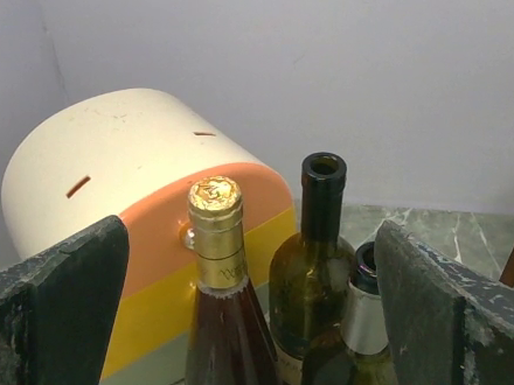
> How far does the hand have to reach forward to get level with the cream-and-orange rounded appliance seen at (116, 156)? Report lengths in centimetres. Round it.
18 cm
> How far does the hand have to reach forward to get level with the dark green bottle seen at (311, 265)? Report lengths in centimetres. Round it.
9 cm
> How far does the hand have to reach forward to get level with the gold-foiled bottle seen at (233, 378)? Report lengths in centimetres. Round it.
2 cm
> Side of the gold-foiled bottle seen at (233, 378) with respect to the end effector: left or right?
left
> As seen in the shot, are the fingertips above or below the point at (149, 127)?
below
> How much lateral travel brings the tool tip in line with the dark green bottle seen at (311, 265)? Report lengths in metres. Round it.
right by 0.03 m
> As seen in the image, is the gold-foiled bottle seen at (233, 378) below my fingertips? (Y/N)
Y
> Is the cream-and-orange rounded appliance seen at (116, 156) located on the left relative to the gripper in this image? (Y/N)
Y
